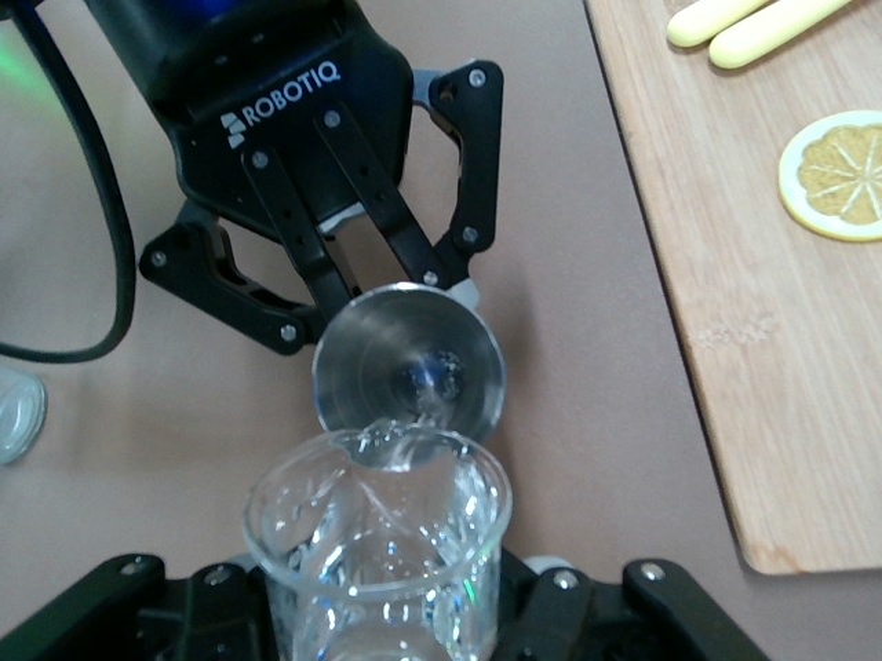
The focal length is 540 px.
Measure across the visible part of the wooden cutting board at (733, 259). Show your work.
Physical size ≈ 21.2 cm
Opposite edges: (733, 70), (733, 528)
Size in pixels = 528 − 70 = 458 px
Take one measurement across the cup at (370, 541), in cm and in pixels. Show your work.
Physical size ≈ 5.6 cm
Opposite edges: (247, 541), (500, 541)
Size in pixels = 500 − 247 = 253 px
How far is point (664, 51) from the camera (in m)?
0.274
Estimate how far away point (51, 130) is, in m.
0.511
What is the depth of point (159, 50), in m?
0.152
